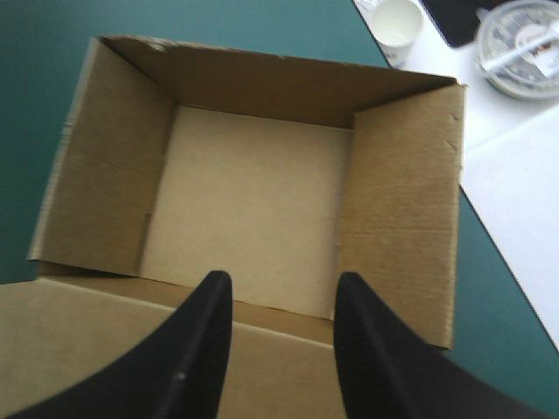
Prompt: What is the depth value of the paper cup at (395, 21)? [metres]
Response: 0.487

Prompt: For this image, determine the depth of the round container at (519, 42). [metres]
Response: 0.465

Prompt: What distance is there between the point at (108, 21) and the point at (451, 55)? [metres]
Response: 0.380

